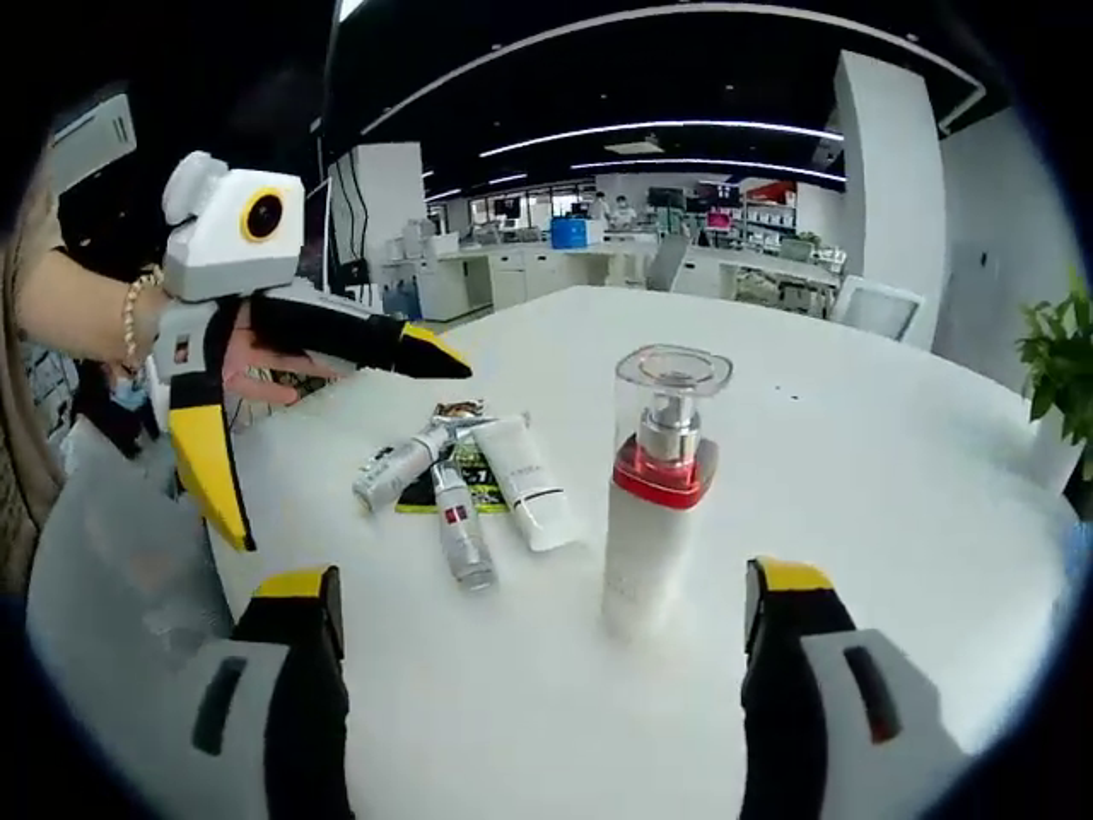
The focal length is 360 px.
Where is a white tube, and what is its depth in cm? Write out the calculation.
Pixel: (537, 499)
Endpoints: (504, 496), (549, 474)
Size in pixels = √((549 − 504)² + (496 − 474)²) = 50 px
Real size ≈ 3.9 cm
Distance from the camera = focal length × real size / size in pixels = 360 × 3.9 / 50 = 28.1 cm
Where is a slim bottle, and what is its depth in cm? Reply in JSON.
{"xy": [666, 462], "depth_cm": 12.3}
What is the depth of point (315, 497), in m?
0.31
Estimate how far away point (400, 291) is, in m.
3.88
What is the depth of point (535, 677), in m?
0.16
